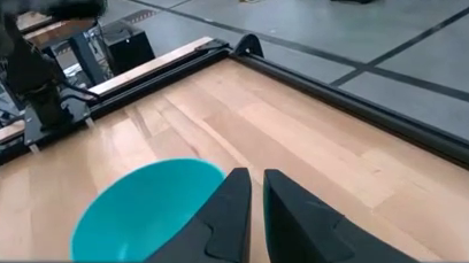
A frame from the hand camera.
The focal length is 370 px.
**Question:** Lining up with the teal bowl near (146, 207) — what's the left/right and up/down move for the gripper? [centimetres] No need to be exact.
**Answer:** 9 centimetres left and 16 centimetres down

**Question:** Determine the axial distance between the fingertips and the teal bowl near (146, 207). [centimetres] No need to be exact.
**Answer:** 24 centimetres

